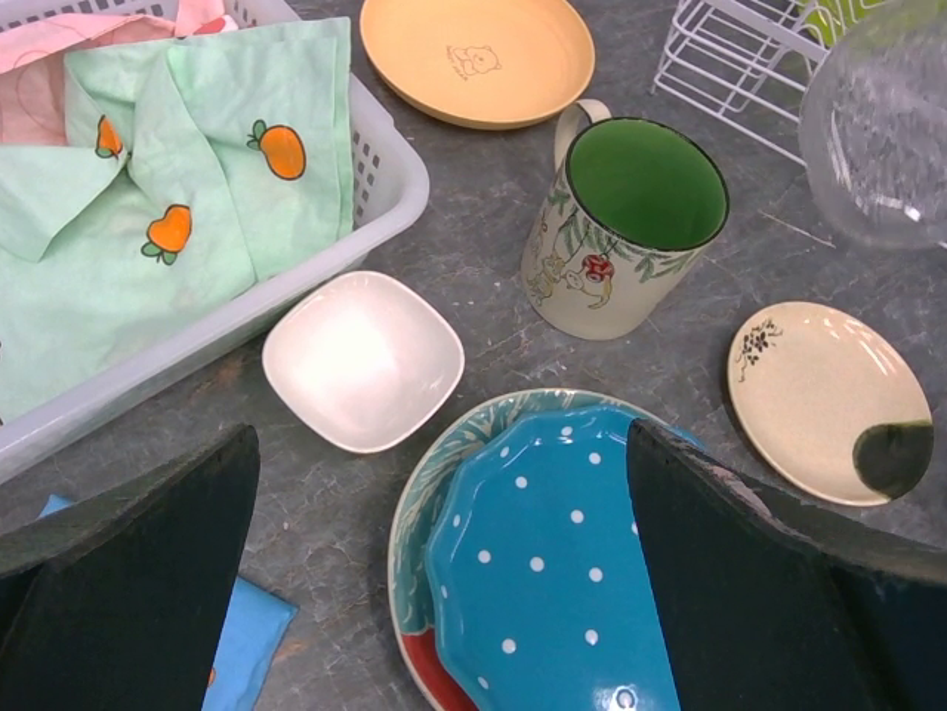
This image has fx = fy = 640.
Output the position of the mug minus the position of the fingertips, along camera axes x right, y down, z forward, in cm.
(13.1, -12.2, 28.9)
